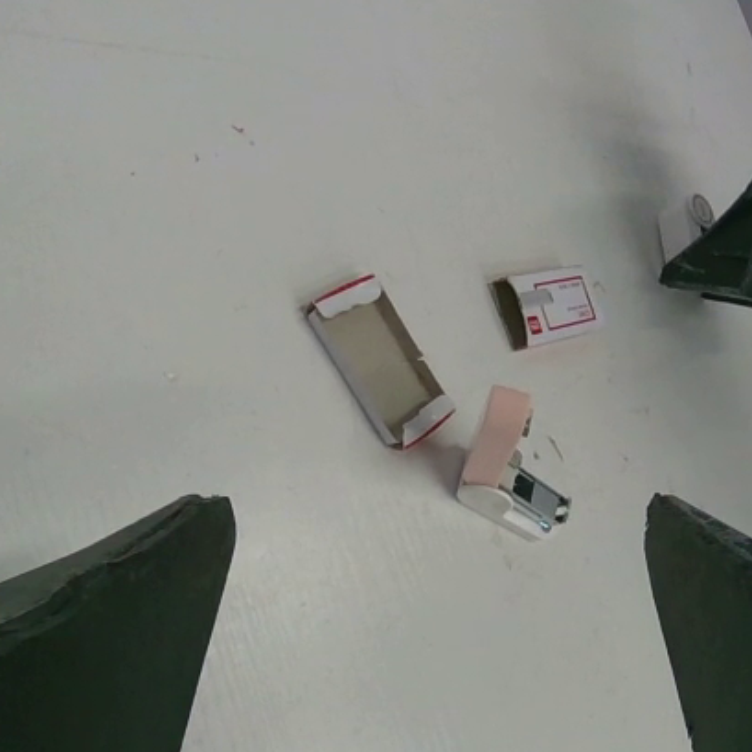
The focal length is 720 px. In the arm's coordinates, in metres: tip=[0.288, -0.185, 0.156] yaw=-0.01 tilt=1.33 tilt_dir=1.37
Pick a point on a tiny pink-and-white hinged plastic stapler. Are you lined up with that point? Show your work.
Tiny pink-and-white hinged plastic stapler: pixel (499, 489)
Spot straight below the gripper: (200, 592)
Gap right in the picture ~ 0.119 m
Gap up in the picture ~ 0.054 m
Picture right, in the arm's axes = (cos(yaw), sin(yaw)) = (cos(-0.01), sin(-0.01)) = (1.000, -0.010)
Picture up, in the arm's axes = (-sin(yaw), cos(yaw)) = (0.010, 1.000)
Move = gap right * picture right + gap up * picture up = 0.119 * (1.000, -0.010) + 0.054 * (0.010, 1.000) = (0.120, 0.053) m
New position = tip + move = (0.288, -0.185) + (0.120, 0.053) = (0.408, -0.132) m
Distance to move = sqrt(0.120**2 + 0.053**2) = 0.131 m
Lined up (within 0.02 m)? 0.131 >= 0.02, so no
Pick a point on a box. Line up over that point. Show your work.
Box: pixel (372, 350)
Spot straight below the gripper: (200, 592)
Gap right in the picture ~ 0.063 m
Gap up in the picture ~ 0.114 m
Picture right, in the arm's axes = (cos(yaw), sin(yaw)) = (cos(-0.01), sin(-0.01)) = (1.000, -0.010)
Picture up, in the arm's axes = (-sin(yaw), cos(yaw)) = (0.010, 1.000)
Move = gap right * picture right + gap up * picture up = 0.063 * (1.000, -0.010) + 0.114 * (0.010, 1.000) = (0.064, 0.113) m
New position = tip + move = (0.288, -0.185) + (0.064, 0.113) = (0.352, -0.072) m
Distance to move = sqrt(0.064**2 + 0.113**2) = 0.130 m
Lined up before the move (within 0.02 m)? 0.130 >= 0.02, so no
